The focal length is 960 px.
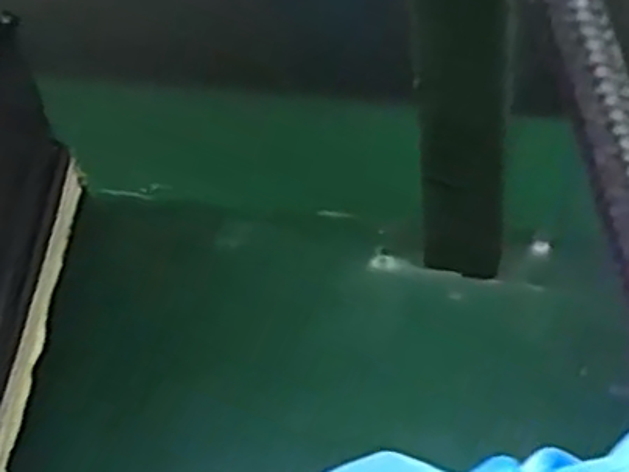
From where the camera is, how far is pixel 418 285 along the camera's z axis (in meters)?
0.527

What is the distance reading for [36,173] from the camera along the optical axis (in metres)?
0.525

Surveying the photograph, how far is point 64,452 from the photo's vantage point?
478 mm

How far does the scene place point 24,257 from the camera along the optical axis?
489 millimetres

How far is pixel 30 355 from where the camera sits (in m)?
0.477

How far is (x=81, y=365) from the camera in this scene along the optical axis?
51.7cm

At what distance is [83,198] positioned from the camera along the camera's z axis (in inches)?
22.59

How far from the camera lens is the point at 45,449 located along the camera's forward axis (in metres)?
0.469

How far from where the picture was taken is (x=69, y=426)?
489mm
